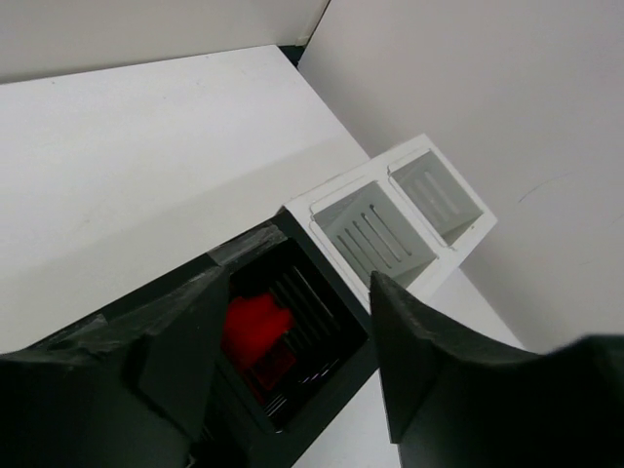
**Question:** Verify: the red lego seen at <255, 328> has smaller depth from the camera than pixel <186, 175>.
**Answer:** Yep.

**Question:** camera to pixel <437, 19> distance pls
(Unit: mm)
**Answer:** 429

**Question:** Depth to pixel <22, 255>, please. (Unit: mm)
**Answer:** 275

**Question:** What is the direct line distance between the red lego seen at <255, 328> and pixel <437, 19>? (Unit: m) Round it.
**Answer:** 0.39

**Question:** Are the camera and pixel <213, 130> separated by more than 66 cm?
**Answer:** Nope.

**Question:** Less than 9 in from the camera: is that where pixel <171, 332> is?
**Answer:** Yep.

